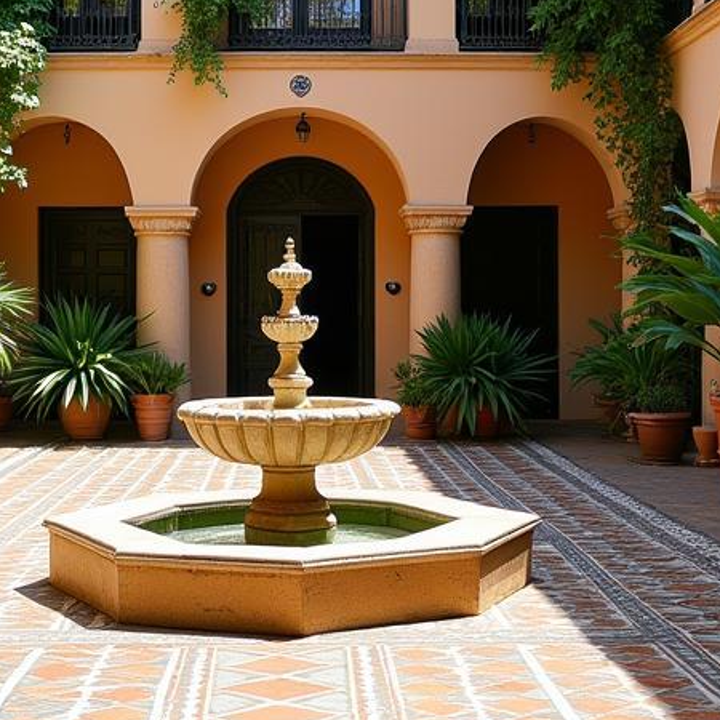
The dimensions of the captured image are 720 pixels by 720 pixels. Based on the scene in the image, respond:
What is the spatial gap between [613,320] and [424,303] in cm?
230

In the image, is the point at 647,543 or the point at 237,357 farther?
the point at 237,357

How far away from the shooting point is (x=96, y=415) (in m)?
16.1

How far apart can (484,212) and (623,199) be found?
2.68 meters

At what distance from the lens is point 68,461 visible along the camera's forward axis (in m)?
14.1

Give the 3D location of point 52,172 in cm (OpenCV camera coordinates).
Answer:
(-393, -239, 1873)

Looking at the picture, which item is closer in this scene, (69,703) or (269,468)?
(69,703)

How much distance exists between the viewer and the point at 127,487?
12.3 metres

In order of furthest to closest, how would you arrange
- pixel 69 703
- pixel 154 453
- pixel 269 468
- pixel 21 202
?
1. pixel 21 202
2. pixel 154 453
3. pixel 269 468
4. pixel 69 703

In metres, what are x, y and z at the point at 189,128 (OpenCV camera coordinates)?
(-1.93, -2.62, 16.67)

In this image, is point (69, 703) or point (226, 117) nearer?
point (69, 703)

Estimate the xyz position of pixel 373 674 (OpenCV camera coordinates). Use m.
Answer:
(0.05, 1.30, 6.42)

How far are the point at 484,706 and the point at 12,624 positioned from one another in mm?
2536

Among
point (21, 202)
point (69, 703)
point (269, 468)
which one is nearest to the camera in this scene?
point (69, 703)

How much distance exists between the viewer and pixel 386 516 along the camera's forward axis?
9.38 m

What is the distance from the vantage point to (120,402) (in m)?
16.2

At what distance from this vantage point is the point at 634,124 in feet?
52.1

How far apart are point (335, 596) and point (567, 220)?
40.7 ft

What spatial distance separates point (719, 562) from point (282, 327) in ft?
9.52

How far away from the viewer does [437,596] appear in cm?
745

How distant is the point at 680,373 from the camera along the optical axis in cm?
1477

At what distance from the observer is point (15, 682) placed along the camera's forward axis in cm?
626

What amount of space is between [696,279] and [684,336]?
49cm
